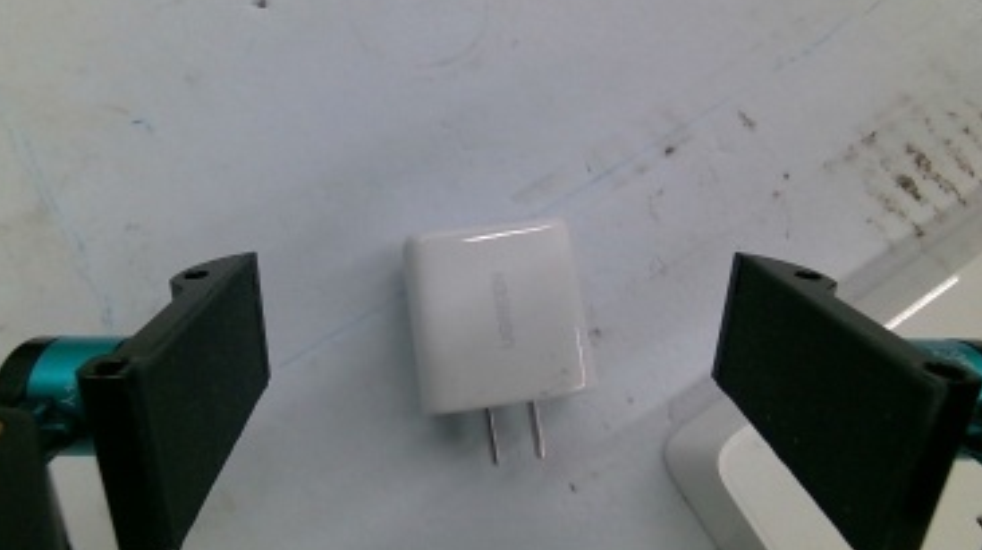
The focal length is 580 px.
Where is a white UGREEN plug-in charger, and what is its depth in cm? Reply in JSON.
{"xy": [500, 339], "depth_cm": 15.3}
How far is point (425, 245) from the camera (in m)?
0.157
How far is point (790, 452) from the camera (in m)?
0.089
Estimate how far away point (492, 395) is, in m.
0.151
